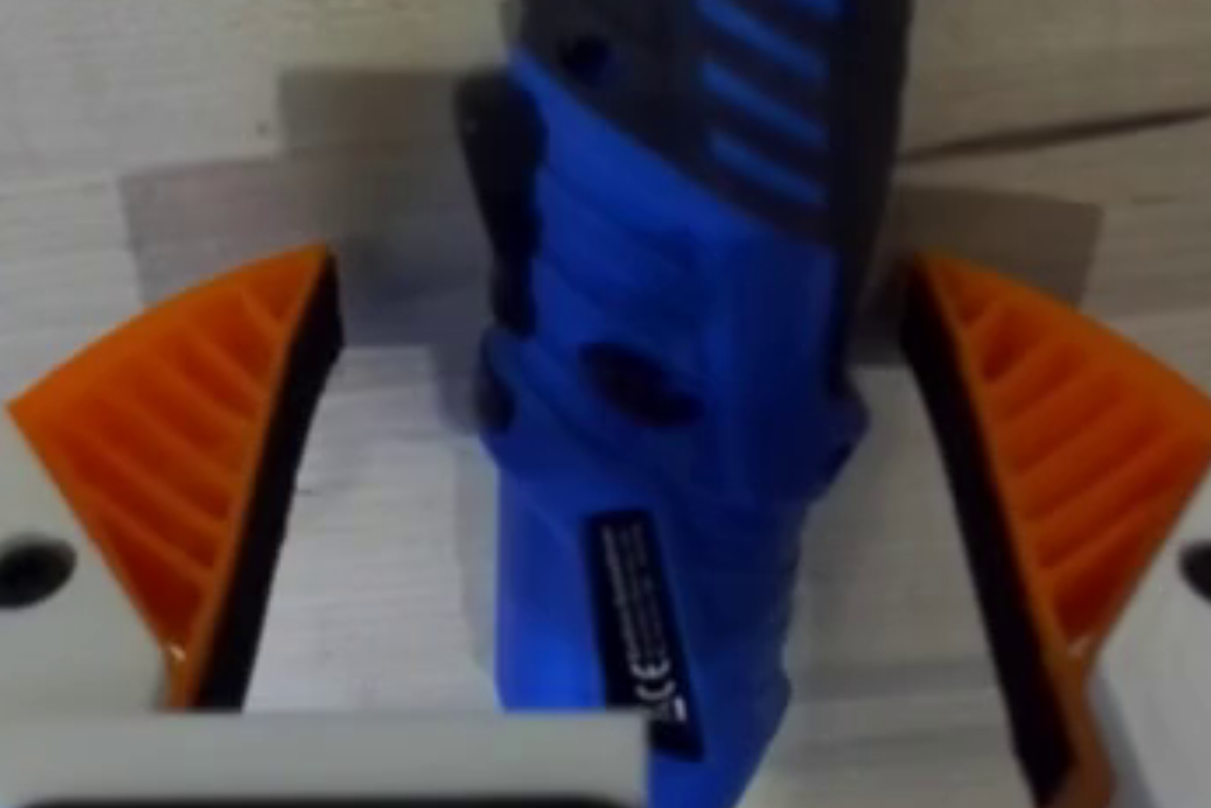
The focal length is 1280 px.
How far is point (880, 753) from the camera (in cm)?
26.3
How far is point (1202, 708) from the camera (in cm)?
12.0
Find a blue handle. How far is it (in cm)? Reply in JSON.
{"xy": [684, 211], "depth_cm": 17.3}
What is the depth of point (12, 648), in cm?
12.5
